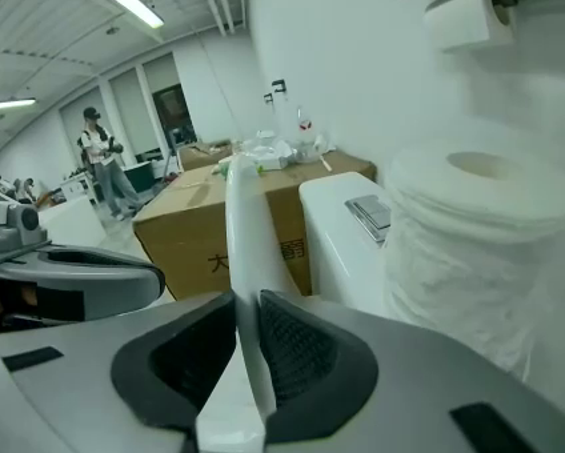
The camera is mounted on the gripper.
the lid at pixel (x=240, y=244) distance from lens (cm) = 11.6
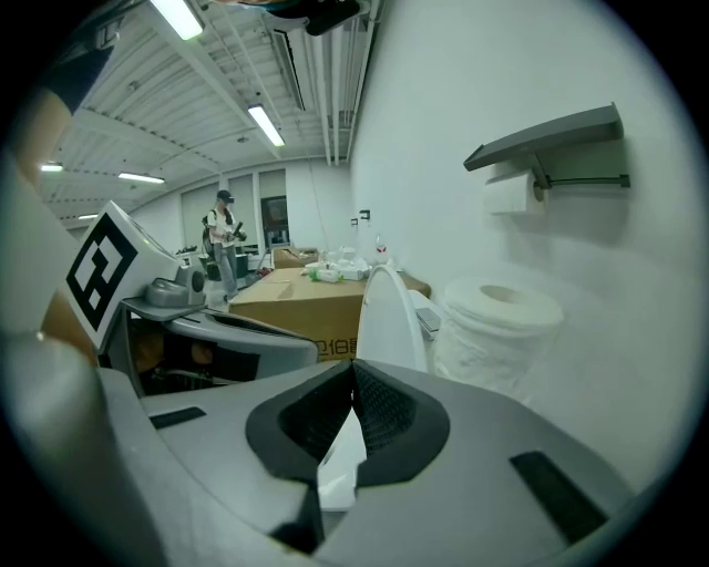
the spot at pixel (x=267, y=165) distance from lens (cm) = 328.3
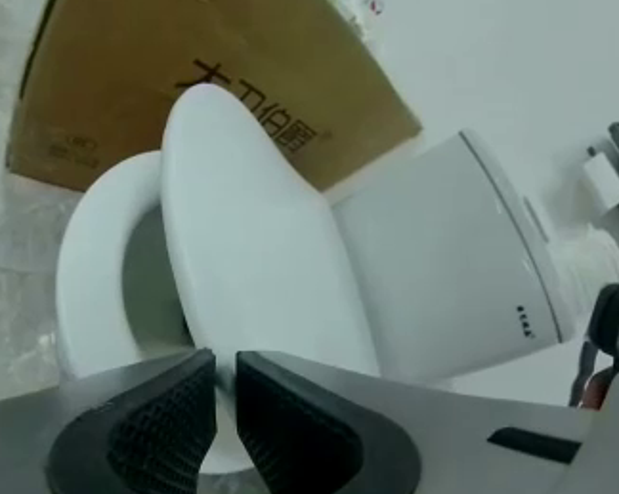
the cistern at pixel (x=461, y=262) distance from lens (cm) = 44.3
